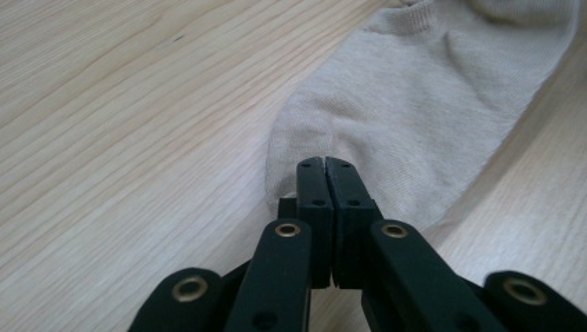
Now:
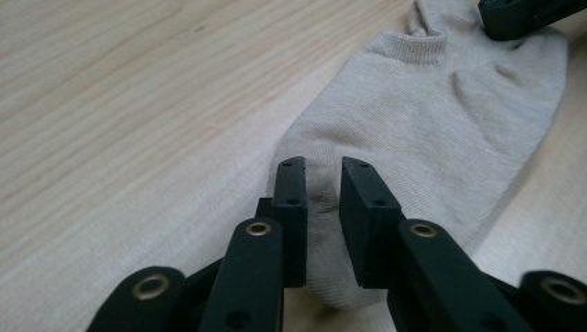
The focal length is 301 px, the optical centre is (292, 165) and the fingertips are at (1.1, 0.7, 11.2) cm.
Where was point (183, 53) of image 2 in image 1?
[162, 63]
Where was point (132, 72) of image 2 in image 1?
[110, 85]
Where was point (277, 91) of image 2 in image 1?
[256, 100]
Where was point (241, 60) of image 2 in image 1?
[221, 68]
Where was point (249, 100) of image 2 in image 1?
[229, 110]
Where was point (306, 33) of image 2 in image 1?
[287, 38]
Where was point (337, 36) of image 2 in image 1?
[318, 40]
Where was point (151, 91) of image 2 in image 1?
[130, 105]
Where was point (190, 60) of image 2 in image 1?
[169, 70]
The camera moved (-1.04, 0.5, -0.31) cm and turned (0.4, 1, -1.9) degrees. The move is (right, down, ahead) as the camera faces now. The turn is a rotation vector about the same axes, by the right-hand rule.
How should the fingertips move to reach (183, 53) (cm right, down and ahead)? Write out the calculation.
Same point in image 1: (162, 63)
Lens distortion: small
Corrected for the turn = (162, 63) rotated by (-0.4, -1, 1.9) degrees = (159, 60)
Parallax in x = 159 − 183 = -24 px
Pixels from centre = 159 − 292 = -133 px
Depth = (focal length × move right − pixels from centre × move ahead) / parallax = (301 × (-1.04) − (-133) × (-0.31)) / (-24) = (-313.04 − 41.23) / (-24) = -354.27 / (-24) = 14.8 cm
Right of the camera = (x − centre x) × depth / focal length = (183 − 292) × 14.8 / 301 = -5.4 cm
Down from the camera = (y − centre y) × depth / focal length = (53 − 165) × 14.8 / 301 = -5.5 cm
From the fingertips = (right, down, depth) − fingertips = (-5.4, -5.5, 14.8) − (1.1, 0.7, 11.2) = (-6.5, -6.2, 3.6) cm
If I closed now, would that point be between the fingertips? no
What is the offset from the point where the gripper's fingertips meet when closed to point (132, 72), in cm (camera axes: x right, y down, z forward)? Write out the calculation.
Same point in image 1: (110, 85)
Lens distortion: small
Corrected for the turn = (110, 85) rotated by (-0.4, -1, 1.9) degrees = (106, 80)
Parallax in x = 106 − 132 = -26 px
Pixels from centre = 106 − 292 = -186 px
Depth = (focal length × move right − pixels from centre × move ahead) / parallax = (301 × (-1.04) − (-186) × (-0.31)) / (-26) = (-313.04 − 57.66) / (-26) = -370.7 / (-26) = 14.3 cm
Right of the camera = (x − centre x) × depth / focal length = (132 − 292) × 14.3 / 301 = -7.6 cm
Down from the camera = (y − centre y) × depth / focal length = (72 − 165) × 14.3 / 301 = -4.4 cm
From the fingertips = (right, down, depth) − fingertips = (-7.6, -4.4, 14.3) − (1.1, 0.7, 11.2) = (-8.7, -5.1, 3.1) cm
If I closed now, would that point be between the fingertips? no
